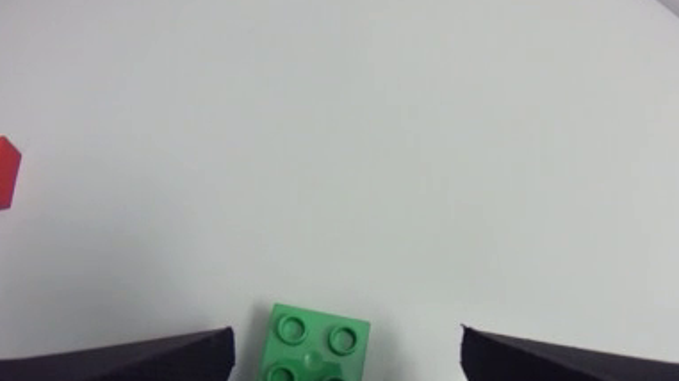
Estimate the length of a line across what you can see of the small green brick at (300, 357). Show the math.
Physical size ≈ 3.1 cm
Edges: (264, 350), (362, 370)
Size in the image = √((362 - 264)² + (370 - 350)²) = 100 px
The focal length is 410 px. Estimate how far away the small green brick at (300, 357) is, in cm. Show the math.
Depth = focal length × physical size / size in the image = 410 × 3.1 / 100 = 12.7 cm
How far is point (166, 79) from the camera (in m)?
0.18
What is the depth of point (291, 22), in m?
0.20
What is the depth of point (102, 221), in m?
0.15
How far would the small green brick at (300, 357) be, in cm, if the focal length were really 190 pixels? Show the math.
Depth = focal length × physical size / size in the image = 190 × 3.1 / 100 = 5.9 cm
